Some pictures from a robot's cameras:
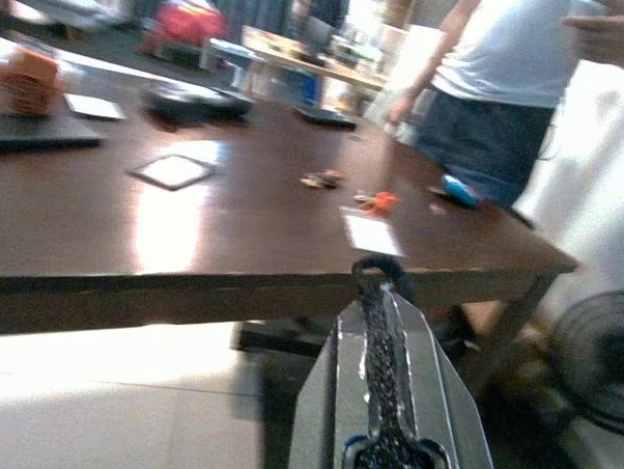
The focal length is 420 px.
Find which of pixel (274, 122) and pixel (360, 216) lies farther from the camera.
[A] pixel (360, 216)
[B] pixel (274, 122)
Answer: B
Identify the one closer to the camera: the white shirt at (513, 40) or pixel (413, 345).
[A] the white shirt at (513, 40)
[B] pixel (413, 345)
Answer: B
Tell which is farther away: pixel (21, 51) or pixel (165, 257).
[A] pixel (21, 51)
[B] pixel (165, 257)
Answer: A
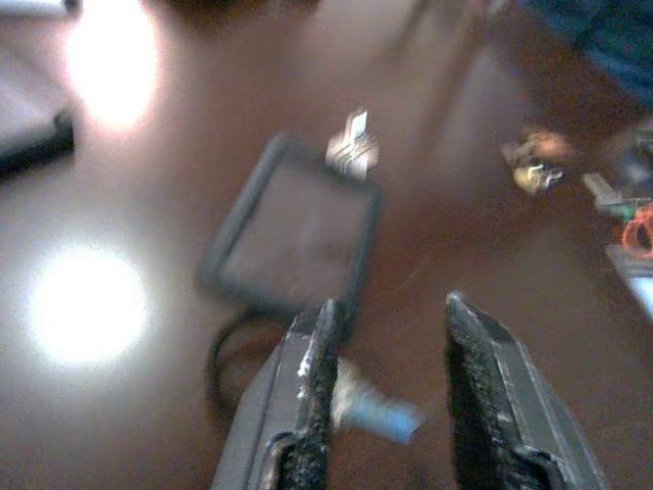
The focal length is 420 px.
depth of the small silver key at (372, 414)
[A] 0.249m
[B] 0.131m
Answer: B
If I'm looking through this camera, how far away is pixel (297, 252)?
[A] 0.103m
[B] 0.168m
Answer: B
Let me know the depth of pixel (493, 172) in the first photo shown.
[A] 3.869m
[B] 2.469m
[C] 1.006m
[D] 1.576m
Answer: C
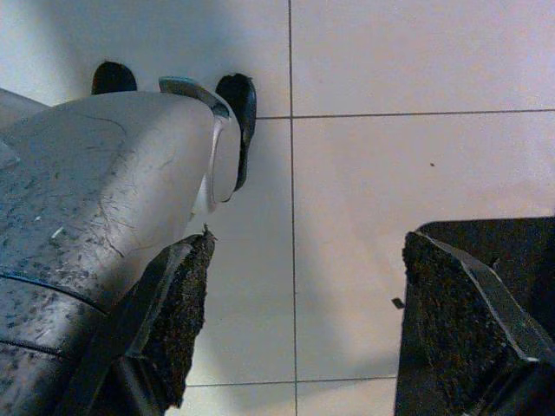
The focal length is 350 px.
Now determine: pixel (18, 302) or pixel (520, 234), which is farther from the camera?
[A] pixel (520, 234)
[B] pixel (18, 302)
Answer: A
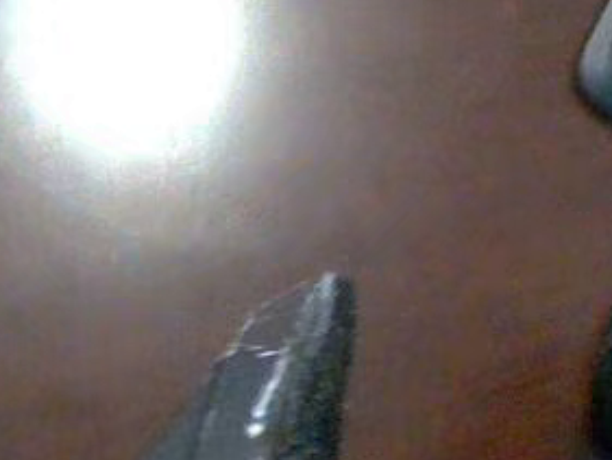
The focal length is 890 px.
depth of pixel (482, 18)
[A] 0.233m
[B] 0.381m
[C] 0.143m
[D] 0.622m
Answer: C
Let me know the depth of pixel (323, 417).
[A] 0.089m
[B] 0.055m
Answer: A
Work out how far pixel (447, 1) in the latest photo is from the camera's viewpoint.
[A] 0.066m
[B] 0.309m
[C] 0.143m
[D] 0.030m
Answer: C
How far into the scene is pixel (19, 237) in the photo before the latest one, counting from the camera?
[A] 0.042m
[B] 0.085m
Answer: B
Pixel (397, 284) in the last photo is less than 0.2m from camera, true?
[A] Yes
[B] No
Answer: A
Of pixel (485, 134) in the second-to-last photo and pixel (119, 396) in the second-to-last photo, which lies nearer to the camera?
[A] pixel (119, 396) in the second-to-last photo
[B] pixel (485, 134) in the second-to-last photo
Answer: A
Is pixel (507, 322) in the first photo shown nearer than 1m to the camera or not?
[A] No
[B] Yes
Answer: B
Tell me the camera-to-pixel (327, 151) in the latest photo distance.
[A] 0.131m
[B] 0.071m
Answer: A
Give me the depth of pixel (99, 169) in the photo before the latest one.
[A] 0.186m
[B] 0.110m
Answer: B
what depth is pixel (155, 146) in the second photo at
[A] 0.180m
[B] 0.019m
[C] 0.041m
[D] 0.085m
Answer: A
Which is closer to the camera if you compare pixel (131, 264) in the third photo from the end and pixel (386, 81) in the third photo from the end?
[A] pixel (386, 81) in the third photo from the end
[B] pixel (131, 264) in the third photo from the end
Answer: B
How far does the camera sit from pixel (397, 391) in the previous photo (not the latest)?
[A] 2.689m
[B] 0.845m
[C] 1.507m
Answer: B
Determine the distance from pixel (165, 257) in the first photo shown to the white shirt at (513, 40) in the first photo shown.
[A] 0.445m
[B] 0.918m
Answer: B
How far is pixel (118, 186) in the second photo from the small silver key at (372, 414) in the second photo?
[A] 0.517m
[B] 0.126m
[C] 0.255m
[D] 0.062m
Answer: B
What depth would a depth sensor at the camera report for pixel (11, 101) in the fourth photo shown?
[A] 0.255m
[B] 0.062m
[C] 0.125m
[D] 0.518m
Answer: C
